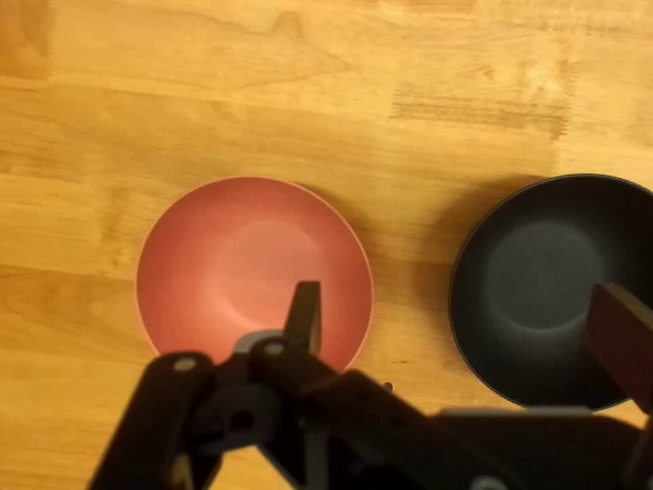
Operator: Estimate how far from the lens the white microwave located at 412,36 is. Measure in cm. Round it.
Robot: Not in this picture
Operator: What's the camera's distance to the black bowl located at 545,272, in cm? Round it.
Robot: 39
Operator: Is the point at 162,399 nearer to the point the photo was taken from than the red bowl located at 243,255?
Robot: Yes
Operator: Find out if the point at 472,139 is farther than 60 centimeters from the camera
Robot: No
